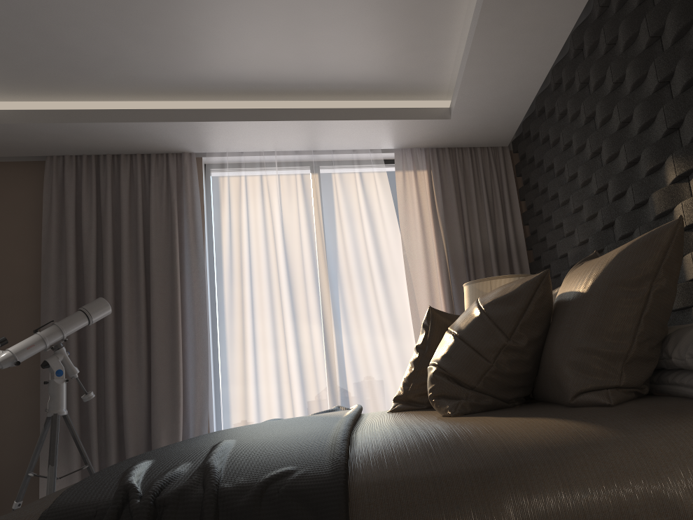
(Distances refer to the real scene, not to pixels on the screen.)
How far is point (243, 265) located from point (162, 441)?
4.25 ft

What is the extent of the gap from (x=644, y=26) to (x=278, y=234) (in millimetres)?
2953

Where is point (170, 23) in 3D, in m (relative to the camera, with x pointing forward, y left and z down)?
(3.34, 0.91, -1.24)

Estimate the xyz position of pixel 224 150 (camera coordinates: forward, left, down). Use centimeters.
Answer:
(465, 89, -80)

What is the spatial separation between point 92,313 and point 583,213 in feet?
9.64

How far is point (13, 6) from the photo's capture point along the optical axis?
3.15 meters

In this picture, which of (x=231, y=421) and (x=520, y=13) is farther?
(x=231, y=421)

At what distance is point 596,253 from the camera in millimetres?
2162

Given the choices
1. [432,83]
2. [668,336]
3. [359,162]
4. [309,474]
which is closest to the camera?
[309,474]

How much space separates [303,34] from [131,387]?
8.15 feet

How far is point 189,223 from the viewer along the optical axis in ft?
14.8

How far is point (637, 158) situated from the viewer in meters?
2.64

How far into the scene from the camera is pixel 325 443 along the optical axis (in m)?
1.39

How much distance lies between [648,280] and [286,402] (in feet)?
10.4

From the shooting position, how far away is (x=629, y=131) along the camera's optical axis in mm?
2739

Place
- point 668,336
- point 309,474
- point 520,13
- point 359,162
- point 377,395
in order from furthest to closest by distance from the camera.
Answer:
point 359,162 > point 377,395 > point 520,13 > point 668,336 > point 309,474

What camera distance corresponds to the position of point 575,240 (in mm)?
3624

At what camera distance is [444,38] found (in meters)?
3.61

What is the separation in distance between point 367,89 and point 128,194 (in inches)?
72.2

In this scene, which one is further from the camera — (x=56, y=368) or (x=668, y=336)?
(x=56, y=368)

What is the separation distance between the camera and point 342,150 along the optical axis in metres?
4.81

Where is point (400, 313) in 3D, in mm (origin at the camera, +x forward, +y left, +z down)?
(4597, -407, 404)

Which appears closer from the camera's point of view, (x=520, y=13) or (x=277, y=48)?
(x=520, y=13)
